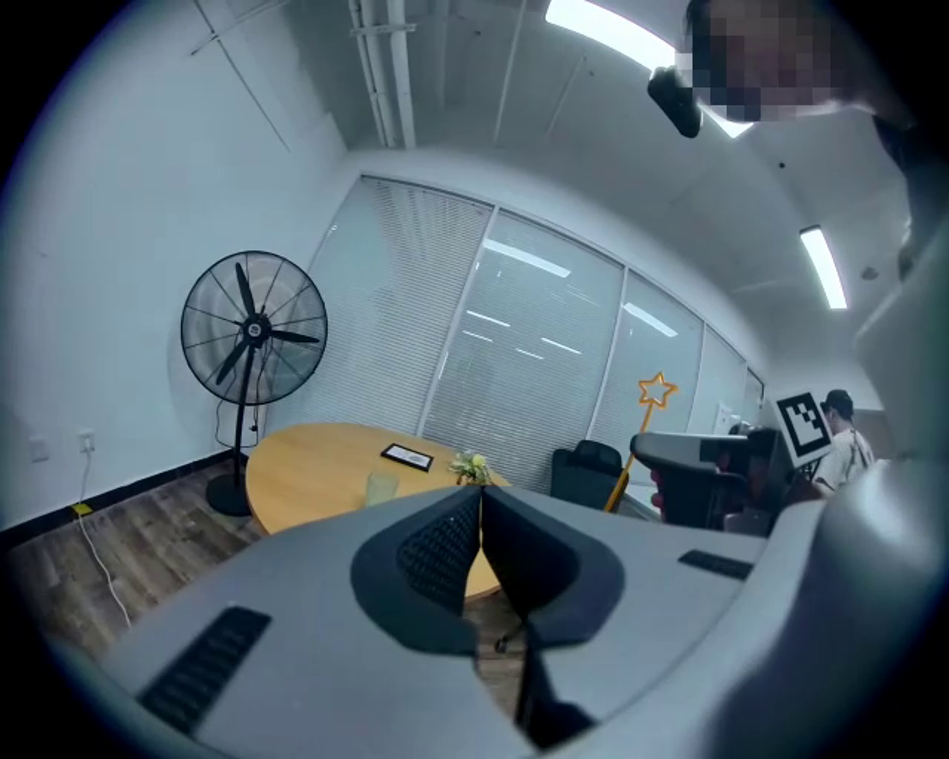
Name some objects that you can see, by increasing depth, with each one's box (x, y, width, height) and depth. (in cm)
1. flower bouquet: [449, 451, 43, 34], 91.9 cm
2. black office chair: [550, 440, 73, 70], 125.2 cm

